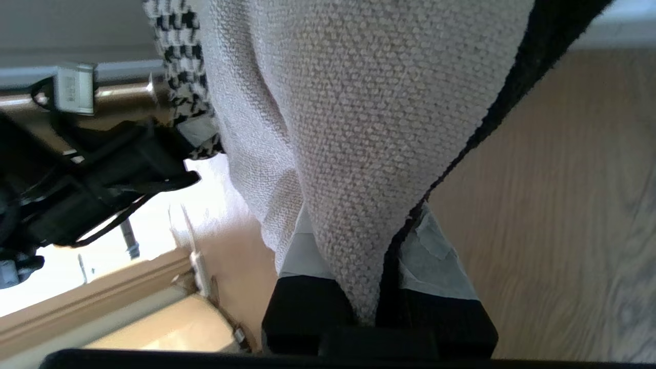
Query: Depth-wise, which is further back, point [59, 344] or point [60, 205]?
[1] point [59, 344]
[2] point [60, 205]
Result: 1
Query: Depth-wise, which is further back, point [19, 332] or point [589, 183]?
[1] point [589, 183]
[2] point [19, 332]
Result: 2
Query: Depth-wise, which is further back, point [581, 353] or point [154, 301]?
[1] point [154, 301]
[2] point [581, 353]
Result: 1
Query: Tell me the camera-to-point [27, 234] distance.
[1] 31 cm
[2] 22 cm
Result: 1
